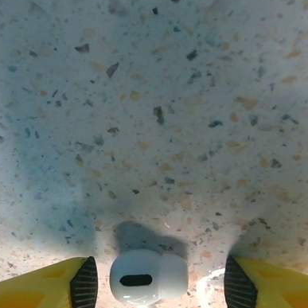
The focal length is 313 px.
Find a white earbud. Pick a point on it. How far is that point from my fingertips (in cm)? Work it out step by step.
Where the fingertips would meet: pixel (160, 273), depth: about 9.3 cm
White earbud: pixel (148, 278), depth: about 8.3 cm
Ahead = object depth - fingertip depth = 8.3 - 9.3 = -1.0 cm
Right of the fingertips: about -0.3 cm
Down from the fingertips: about -0.2 cm
Total distance = sqrt(ahead^2 + right^2 + down^2) = sqrt((-1.0)^2 + (-0.3)^2 + (-0.2)^2) = 1.1 cm
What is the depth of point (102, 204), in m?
0.088
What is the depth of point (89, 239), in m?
0.096
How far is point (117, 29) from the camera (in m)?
0.063
